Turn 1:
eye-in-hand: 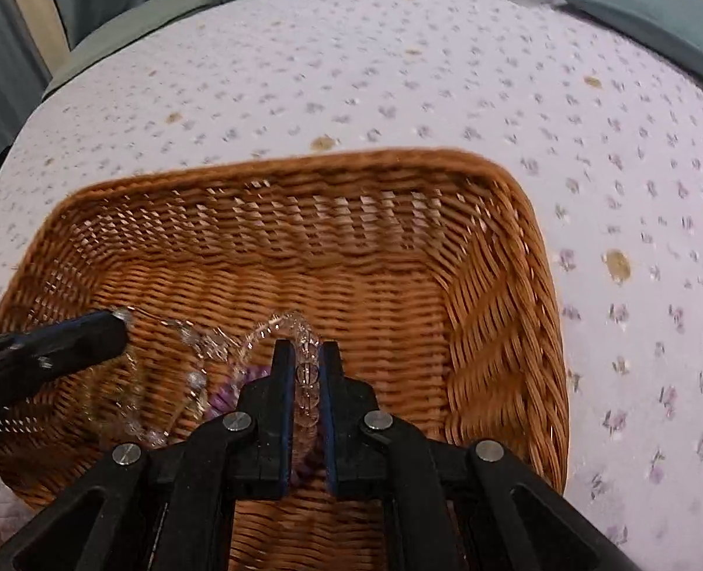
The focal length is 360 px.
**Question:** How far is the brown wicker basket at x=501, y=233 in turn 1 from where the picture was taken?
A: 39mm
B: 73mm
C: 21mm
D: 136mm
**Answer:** D: 136mm

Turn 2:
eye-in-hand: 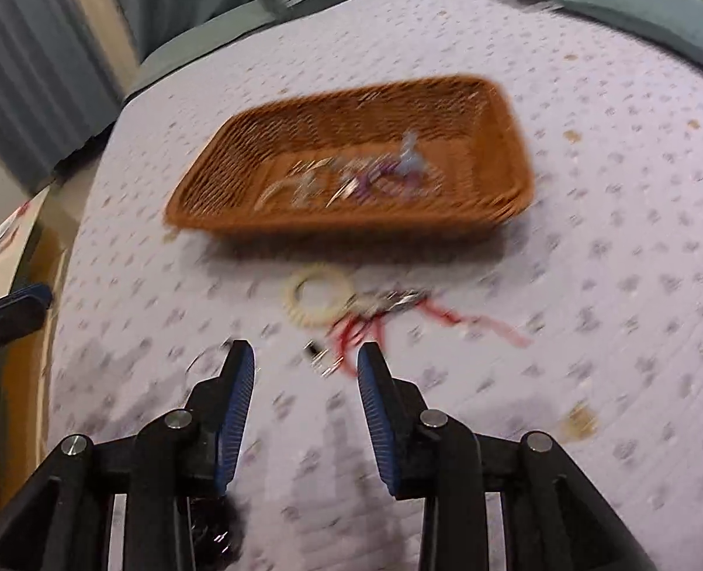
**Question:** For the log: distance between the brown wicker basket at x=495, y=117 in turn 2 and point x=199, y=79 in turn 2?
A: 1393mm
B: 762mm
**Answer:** B: 762mm

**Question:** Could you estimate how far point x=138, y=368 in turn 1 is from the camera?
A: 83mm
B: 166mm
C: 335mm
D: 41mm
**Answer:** B: 166mm

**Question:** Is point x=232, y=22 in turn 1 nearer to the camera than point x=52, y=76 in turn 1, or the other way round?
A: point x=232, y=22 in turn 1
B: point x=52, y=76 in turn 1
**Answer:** A: point x=232, y=22 in turn 1

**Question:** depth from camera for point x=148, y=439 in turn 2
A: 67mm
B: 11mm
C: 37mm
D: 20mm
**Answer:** A: 67mm

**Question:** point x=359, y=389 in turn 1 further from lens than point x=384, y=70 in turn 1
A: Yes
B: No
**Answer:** B: No

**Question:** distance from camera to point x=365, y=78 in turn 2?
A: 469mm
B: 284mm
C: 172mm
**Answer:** A: 469mm

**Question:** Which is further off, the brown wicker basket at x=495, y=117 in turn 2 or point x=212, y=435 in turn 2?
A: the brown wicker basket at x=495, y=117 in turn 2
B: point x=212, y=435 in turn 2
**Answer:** A: the brown wicker basket at x=495, y=117 in turn 2

